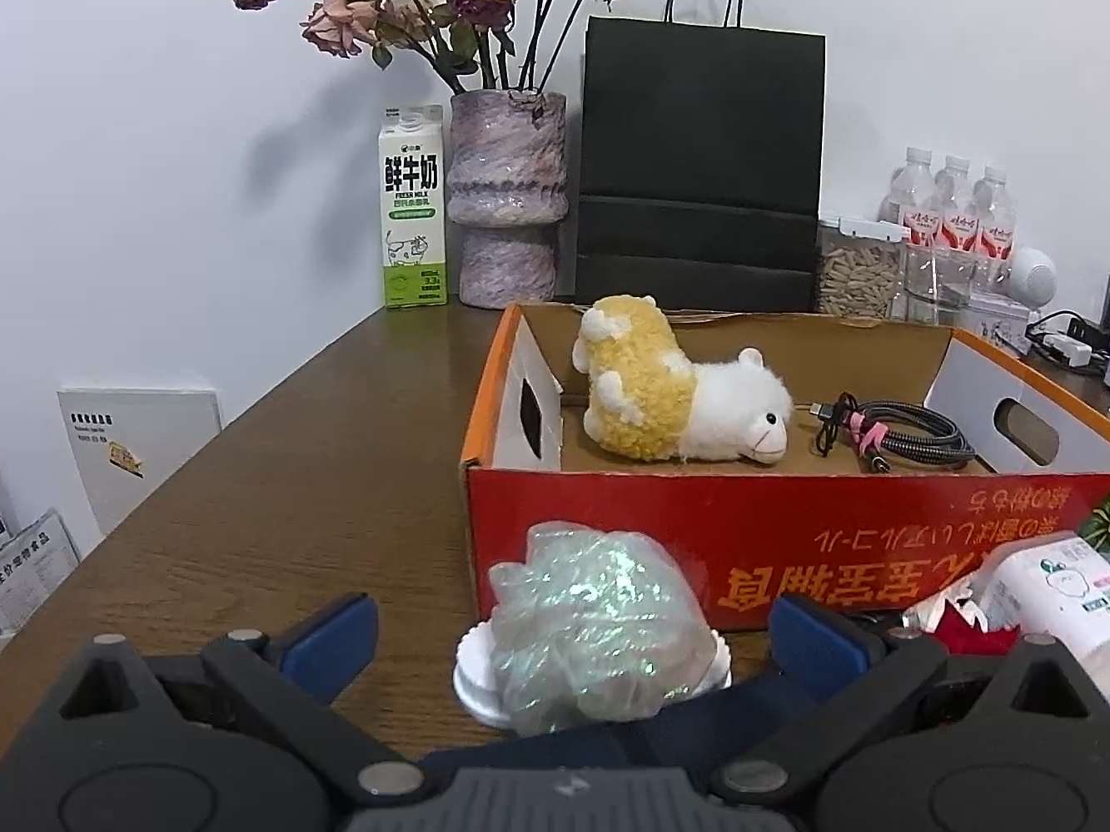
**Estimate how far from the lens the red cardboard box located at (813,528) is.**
Approximately 20.1 centimetres

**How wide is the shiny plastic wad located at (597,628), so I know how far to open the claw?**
Approximately 5.6 centimetres

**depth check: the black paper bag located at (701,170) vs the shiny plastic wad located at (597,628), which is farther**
The black paper bag

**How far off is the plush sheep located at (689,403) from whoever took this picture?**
Approximately 32.9 centimetres

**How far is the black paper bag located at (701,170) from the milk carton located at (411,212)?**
Approximately 31.8 centimetres

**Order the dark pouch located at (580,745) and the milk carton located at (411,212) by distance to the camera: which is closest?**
The dark pouch

